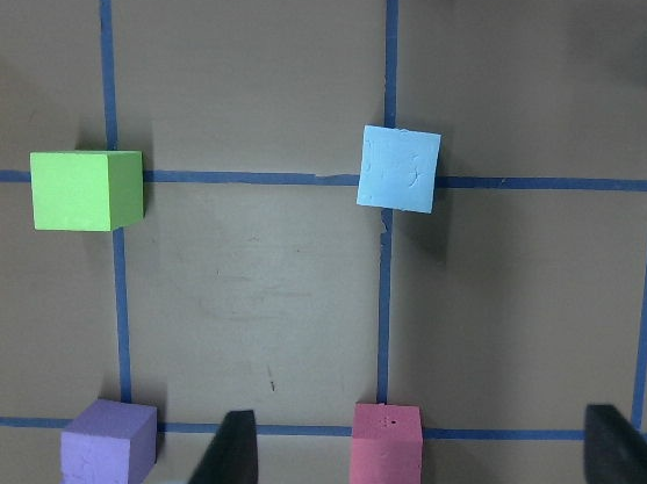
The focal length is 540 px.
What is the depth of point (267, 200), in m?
0.474
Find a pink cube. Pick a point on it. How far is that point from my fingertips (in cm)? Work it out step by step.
Where the fingertips would meet: pixel (416, 419), depth ~ 16.0 cm
Pink cube: pixel (388, 433), depth ~ 45.7 cm
Forward = object depth - fingertip depth = 45.7 - 16.0 = 29.7 cm
Right of the fingertips ~ -0.1 cm
Down from the fingertips ~ 11.9 cm
Straight-line distance = sqrt(forward**2 + right**2 + down**2) = sqrt(29.7**2 + (-0.1)**2 + 11.9**2) = 32.0 cm
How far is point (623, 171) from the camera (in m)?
0.468
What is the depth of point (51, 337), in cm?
49.6
